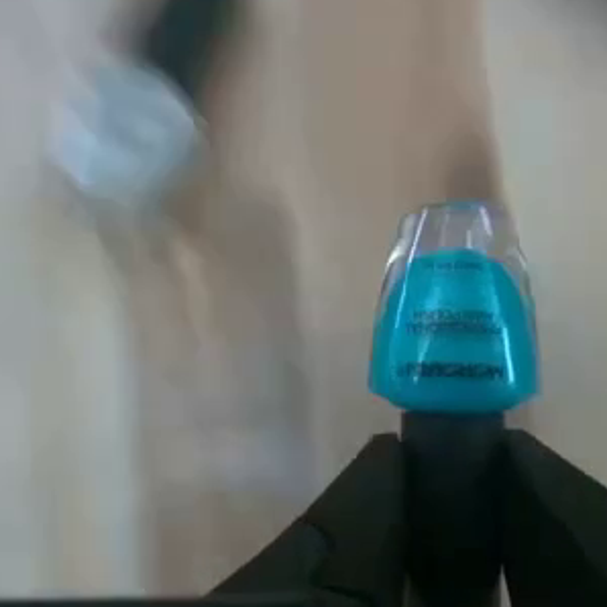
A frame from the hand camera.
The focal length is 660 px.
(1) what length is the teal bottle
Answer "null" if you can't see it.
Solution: 3.3 cm
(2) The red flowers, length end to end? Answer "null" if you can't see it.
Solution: null
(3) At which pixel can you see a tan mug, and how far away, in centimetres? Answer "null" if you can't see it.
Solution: null
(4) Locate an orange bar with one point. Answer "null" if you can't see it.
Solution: null
